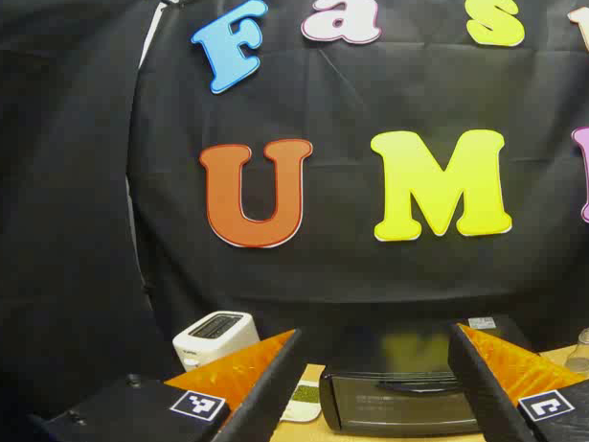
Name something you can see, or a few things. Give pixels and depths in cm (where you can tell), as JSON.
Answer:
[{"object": "white toaster", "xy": [214, 335], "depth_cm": 58.7}, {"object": "black electric oven", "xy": [396, 407], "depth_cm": 35.0}, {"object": "small dish", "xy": [302, 407], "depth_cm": 50.0}, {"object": "clear cup", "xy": [587, 349]}]

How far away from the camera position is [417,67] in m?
0.638

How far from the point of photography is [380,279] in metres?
0.670

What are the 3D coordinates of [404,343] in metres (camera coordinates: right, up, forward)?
(0.161, -0.226, 0.428)

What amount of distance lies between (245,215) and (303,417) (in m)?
0.529

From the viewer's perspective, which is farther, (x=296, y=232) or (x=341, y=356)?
(x=296, y=232)

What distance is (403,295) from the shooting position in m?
0.654

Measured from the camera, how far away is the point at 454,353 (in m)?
0.123

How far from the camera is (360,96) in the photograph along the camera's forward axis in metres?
0.681

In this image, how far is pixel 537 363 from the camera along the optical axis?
76 mm

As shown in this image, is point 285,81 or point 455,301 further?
point 285,81

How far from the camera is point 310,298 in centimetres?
71.4

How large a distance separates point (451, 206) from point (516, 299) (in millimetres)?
314

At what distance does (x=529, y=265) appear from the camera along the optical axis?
0.556 metres

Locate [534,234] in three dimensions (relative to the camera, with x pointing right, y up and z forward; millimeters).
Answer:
(556, -47, 556)

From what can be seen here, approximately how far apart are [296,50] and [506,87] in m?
0.573

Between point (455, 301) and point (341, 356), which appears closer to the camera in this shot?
point (341, 356)

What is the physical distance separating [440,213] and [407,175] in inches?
4.91
